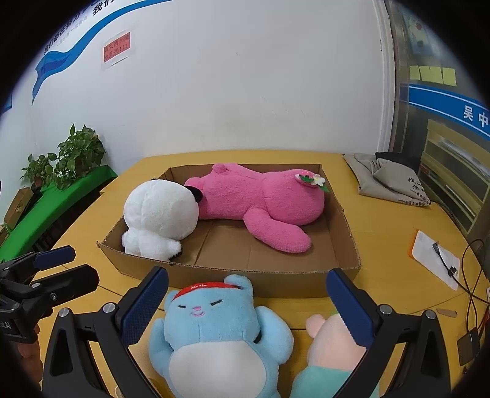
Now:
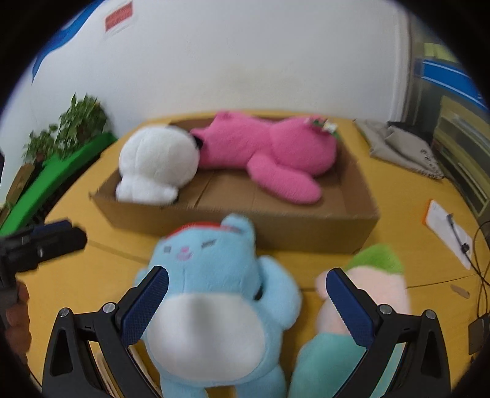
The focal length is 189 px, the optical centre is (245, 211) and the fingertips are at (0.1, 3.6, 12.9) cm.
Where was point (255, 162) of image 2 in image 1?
[251, 216]
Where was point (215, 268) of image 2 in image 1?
[223, 322]
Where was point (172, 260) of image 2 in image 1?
[188, 316]
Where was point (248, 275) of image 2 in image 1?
[249, 325]
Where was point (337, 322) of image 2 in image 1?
[322, 357]
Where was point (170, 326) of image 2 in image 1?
[190, 367]
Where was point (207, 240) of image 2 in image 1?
[215, 299]
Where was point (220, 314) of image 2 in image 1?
[229, 356]
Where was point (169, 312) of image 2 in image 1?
[189, 357]
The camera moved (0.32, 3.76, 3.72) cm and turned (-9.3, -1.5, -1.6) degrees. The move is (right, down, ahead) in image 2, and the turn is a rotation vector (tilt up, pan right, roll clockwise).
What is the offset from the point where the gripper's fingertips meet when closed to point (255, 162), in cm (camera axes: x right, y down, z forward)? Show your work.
Match in image 1: (251, 216)
Lens distortion: too large to triangulate
Depth by eye ≈ 32.4 cm
Right of the camera ≈ 1.7 cm
Down from the camera ≈ -8.6 cm
From the fingertips = (right, down, depth) - fingertips = (1.7, -8.6, 32.4) - (0.1, 3.6, 12.9) = (1.6, -12.2, 19.5) cm
Between the fingers? no
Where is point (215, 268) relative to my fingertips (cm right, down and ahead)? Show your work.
Match in image 1: (223, 322)
Lens distortion: too large to triangulate
Depth by eye ≈ 14.4 cm
Right of the camera ≈ -2.4 cm
Down from the camera ≈ 4.6 cm
From the fingertips = (right, down, depth) - fingertips = (-2.4, 4.6, 14.4) - (0.1, 3.6, 12.9) = (-2.5, 1.0, 1.5) cm
Between the fingers? maybe
